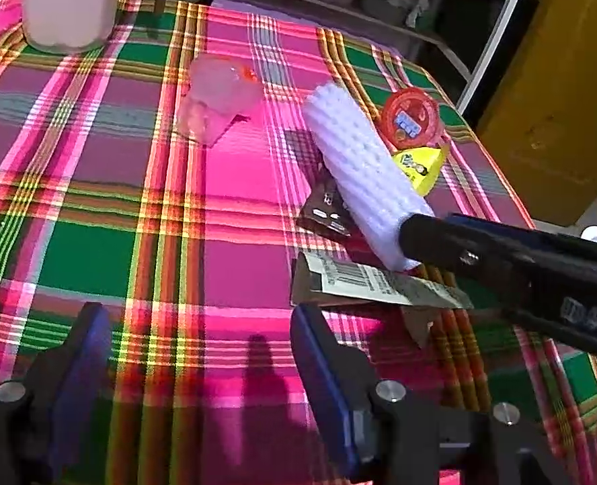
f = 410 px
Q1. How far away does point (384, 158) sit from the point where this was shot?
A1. 20.2 cm

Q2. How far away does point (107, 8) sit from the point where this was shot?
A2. 24.3 cm

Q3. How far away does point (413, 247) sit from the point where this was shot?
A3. 16.9 cm

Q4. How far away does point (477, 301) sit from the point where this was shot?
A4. 22.0 cm

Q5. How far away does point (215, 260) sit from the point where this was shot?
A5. 17.7 cm

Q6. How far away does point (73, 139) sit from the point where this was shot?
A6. 19.1 cm

